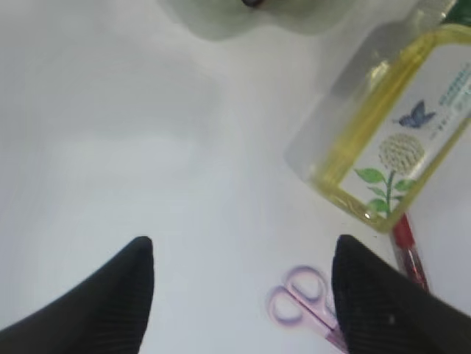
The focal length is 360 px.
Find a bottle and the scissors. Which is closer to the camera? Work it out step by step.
Bottle: pixel (406, 125), depth ≈ 22.7 cm
Scissors: pixel (316, 315), depth ≈ 29.6 cm
Comparison: 22.7 < 29.6
Answer: bottle
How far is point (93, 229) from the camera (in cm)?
29.5
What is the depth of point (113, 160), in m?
0.292
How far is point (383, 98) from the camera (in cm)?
24.0
